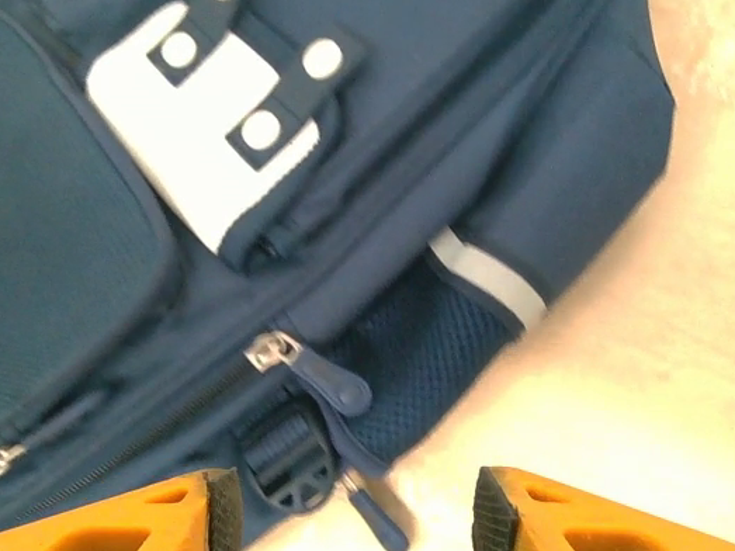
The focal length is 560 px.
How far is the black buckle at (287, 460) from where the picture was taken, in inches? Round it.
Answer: 7 in
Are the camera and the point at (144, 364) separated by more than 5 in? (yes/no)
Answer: yes
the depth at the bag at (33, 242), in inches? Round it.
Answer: 8 in
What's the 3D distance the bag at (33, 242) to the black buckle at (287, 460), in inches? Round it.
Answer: 5 in
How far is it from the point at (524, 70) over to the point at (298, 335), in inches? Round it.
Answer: 5 in
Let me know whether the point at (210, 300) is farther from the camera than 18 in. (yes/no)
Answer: no
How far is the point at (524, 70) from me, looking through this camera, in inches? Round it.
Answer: 8 in
